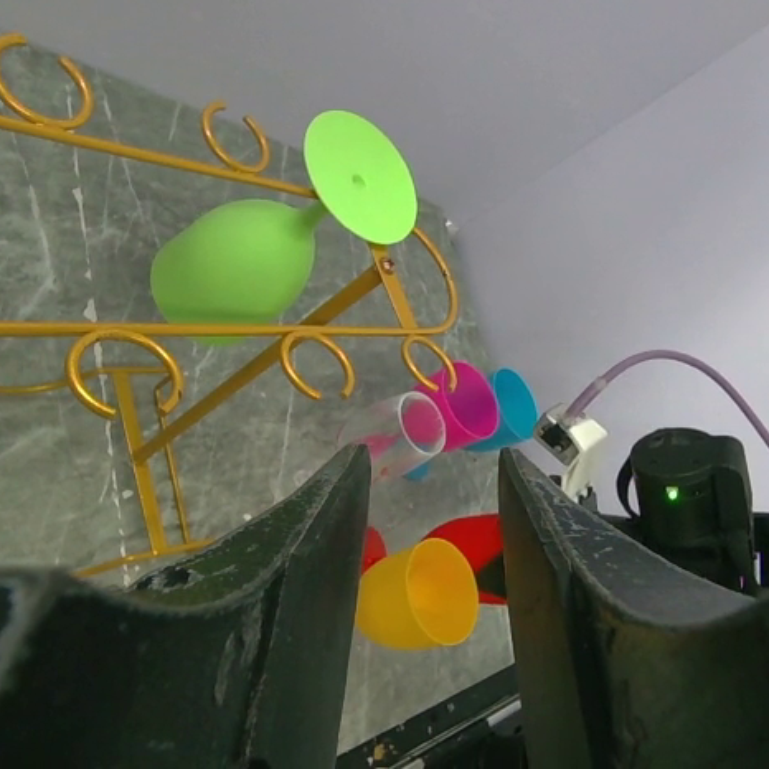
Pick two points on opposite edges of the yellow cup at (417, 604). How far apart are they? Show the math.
True size ≈ 8.0 cm
Endpoints: (417, 543), (417, 649)
Size in pixels = 649 - 543 = 106 px
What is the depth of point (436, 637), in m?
0.515
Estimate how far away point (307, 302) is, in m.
0.768
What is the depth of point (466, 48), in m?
0.757
